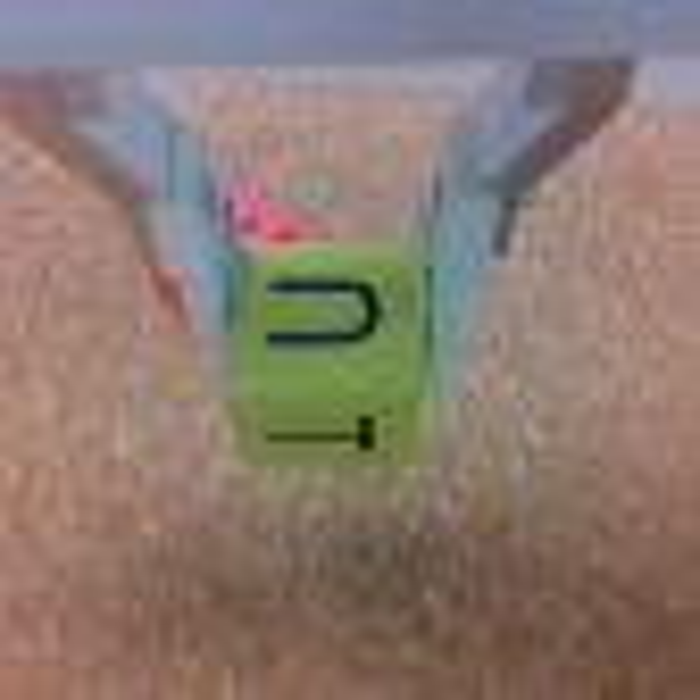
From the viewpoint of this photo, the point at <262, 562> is 25 cm away.
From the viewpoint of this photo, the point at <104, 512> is 25 cm away.
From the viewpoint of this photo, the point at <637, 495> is 27 cm away.
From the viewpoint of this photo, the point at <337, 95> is 39 cm away.
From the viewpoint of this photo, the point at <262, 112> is 38 cm away.
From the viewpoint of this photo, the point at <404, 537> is 25 cm away.
